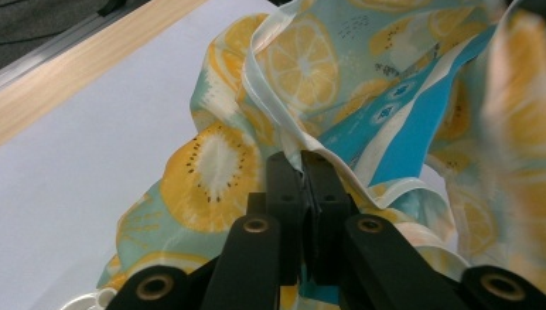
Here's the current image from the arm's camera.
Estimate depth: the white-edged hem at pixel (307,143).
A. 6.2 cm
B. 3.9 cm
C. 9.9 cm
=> C
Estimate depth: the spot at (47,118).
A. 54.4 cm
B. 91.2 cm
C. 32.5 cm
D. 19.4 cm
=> C
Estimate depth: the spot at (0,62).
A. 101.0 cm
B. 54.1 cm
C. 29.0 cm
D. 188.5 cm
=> A
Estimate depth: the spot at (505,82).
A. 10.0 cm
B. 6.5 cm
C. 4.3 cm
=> A
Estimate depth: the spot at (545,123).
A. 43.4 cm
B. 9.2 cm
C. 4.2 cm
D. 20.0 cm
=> B
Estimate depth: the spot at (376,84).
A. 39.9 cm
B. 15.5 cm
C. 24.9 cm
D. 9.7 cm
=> B
